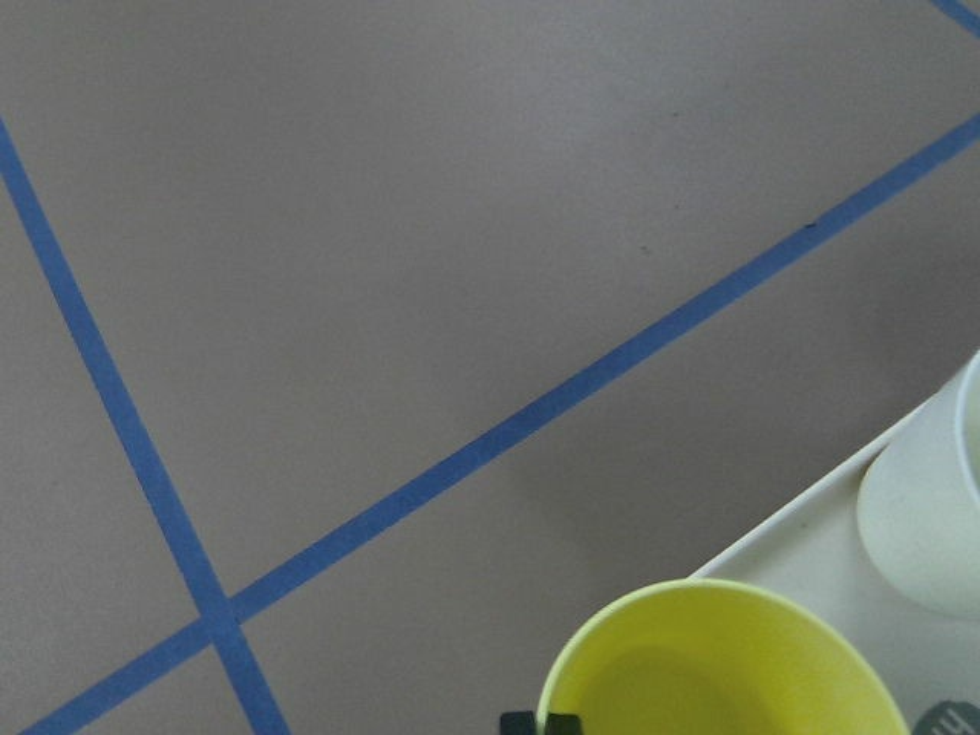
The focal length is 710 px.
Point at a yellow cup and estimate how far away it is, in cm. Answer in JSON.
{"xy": [715, 657], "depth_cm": 20.4}
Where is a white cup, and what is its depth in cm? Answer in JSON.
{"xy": [921, 493], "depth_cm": 18.4}
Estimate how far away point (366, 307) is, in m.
0.281
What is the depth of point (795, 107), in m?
0.308
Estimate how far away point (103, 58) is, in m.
0.344
